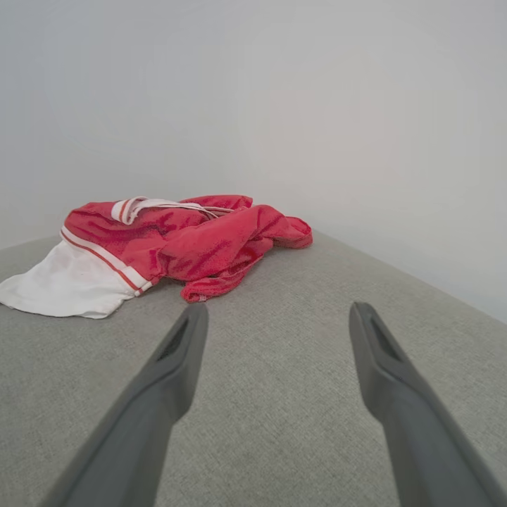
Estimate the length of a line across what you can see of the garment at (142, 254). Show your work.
True size ≈ 31.6 cm
Edges: (32, 268), (311, 234)
Apparent size = √((311 - 32)² + (268 - 234)²) = 281 px
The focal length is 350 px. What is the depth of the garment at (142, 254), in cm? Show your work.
Distance from the camera = focal length · true size / apparent size = 350 · 31.6 / 281 = 39.4 cm
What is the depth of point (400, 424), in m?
0.07
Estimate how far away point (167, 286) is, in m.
0.35
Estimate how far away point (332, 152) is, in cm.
59.1
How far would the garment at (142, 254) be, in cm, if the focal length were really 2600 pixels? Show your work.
Distance from the camera = focal length · true size / apparent size = 2600 · 31.6 / 281 = 292.4 cm
